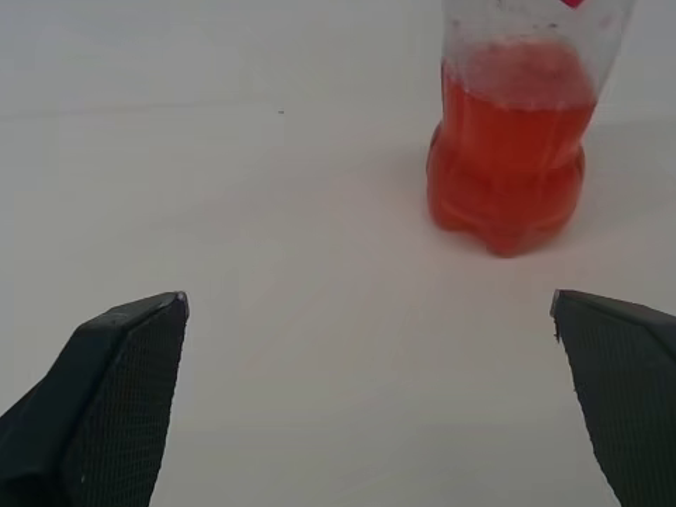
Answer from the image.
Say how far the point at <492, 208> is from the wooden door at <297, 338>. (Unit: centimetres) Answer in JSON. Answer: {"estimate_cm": null}
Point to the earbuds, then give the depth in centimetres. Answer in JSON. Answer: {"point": null, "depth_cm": null}
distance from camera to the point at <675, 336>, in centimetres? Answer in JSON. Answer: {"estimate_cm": 7.4}
